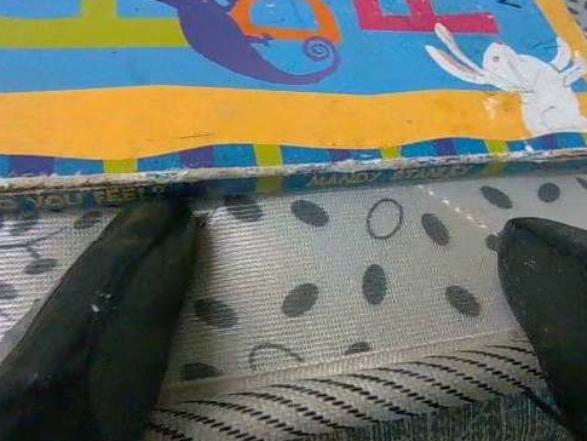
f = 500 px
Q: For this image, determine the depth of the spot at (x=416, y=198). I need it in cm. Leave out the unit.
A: 11
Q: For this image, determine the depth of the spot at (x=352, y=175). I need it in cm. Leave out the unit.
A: 11
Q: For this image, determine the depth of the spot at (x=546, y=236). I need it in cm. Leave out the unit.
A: 8
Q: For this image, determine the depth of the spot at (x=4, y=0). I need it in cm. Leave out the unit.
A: 11
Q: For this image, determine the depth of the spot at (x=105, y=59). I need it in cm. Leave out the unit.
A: 10
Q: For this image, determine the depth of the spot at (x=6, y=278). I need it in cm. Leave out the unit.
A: 9
